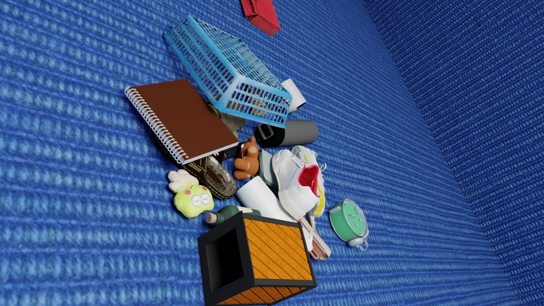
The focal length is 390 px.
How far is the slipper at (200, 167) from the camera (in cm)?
88.0
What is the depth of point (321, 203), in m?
1.037
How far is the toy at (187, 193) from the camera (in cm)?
81.9
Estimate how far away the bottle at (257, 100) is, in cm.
120.9
